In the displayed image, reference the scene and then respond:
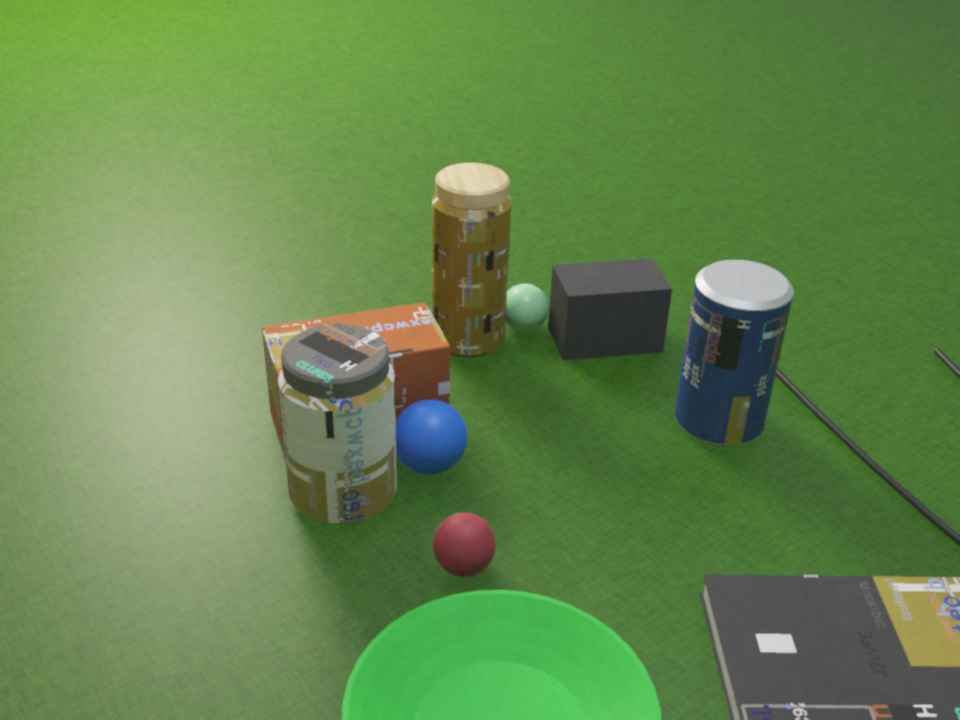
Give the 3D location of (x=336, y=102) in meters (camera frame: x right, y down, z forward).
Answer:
(-0.178, -0.319, 1.333)

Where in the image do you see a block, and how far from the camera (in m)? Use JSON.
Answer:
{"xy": [608, 308], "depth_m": 0.847}

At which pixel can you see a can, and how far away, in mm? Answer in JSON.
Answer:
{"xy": [732, 351], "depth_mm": 730}

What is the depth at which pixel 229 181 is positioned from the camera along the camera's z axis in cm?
113.2

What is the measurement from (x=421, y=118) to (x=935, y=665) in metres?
0.90

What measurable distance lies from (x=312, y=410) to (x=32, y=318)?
0.38 meters

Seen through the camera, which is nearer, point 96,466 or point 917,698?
point 917,698

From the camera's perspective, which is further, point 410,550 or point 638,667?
point 410,550

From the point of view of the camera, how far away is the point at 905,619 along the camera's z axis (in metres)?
0.62

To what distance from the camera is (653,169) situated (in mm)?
1190

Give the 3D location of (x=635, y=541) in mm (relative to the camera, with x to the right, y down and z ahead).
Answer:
(100, 117, 694)

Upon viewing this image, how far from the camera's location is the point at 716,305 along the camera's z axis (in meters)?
0.72

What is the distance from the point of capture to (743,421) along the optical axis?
76.3 centimetres

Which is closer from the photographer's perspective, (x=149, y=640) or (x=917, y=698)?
(x=917, y=698)

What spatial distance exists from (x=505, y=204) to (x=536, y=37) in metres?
0.85

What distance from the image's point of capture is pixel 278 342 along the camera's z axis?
0.74m

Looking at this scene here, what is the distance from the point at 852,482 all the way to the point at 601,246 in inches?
14.67

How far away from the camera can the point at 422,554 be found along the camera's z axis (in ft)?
2.23

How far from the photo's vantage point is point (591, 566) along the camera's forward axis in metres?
0.67
